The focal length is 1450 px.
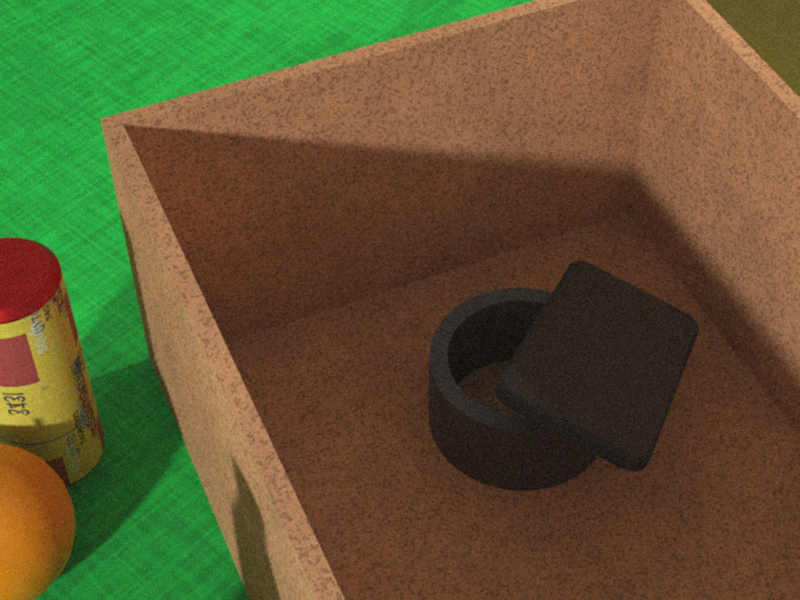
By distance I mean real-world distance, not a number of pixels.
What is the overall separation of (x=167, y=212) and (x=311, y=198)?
0.08 meters

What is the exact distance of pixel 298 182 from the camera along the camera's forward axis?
2.395 ft

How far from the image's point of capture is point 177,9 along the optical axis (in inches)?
39.42

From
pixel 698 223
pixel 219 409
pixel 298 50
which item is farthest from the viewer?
pixel 298 50

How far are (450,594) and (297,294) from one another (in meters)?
0.19

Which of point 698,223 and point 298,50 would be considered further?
point 298,50

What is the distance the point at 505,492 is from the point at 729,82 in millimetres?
230

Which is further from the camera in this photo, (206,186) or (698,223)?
(698,223)

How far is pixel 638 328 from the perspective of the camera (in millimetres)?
726

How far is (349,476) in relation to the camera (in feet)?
2.40

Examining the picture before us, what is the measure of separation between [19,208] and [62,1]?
20.7 cm

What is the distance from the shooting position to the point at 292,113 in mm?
697

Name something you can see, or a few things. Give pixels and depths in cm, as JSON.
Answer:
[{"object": "phone", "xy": [601, 365], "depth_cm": 68.4}]

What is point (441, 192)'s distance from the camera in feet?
2.56

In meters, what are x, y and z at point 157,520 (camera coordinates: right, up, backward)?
(-0.120, -0.109, -0.717)

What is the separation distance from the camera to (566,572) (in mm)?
693

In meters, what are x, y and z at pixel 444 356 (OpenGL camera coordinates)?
(0.022, -0.028, -0.721)

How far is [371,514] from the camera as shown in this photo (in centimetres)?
71.6
